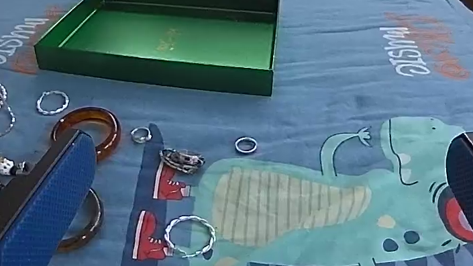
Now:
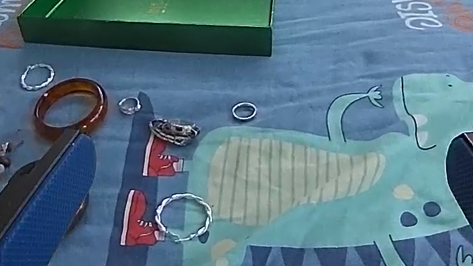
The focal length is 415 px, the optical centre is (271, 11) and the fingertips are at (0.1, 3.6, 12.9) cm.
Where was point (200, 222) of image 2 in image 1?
[205, 241]
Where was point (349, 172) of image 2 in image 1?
[338, 202]
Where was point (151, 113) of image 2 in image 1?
[161, 143]
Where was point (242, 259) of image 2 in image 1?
out of view
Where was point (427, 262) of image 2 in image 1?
out of view
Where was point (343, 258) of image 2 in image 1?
out of view
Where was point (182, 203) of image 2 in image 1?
[189, 224]
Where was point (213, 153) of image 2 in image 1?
[217, 182]
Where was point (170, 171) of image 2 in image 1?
[178, 196]
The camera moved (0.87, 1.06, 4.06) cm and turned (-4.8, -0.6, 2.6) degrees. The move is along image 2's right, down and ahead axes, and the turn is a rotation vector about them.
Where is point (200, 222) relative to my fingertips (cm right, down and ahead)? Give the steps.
Match in image 1: (205, 241)
Lens distortion: too large to triangulate
Estimated depth ≈ 26.0 cm
Right of the camera ≈ -5.0 cm
Down from the camera ≈ 14.8 cm
From the fingertips = (right, down, depth) - fingertips = (-5.0, 14.8, 26.0) - (0.1, 3.6, 12.9) = (-5.1, 11.2, 13.1) cm
Between the fingers? no
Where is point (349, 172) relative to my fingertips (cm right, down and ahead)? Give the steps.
Match in image 1: (338, 202)
Lens distortion: too large to triangulate
Estimated depth ≈ 29.5 cm
Right of the camera ≈ 5.9 cm
Down from the camera ≈ 12.3 cm
From the fingertips = (right, down, depth) - fingertips = (5.9, 12.3, 29.5) - (0.1, 3.6, 12.9) = (5.8, 8.7, 16.6) cm
Between the fingers? no
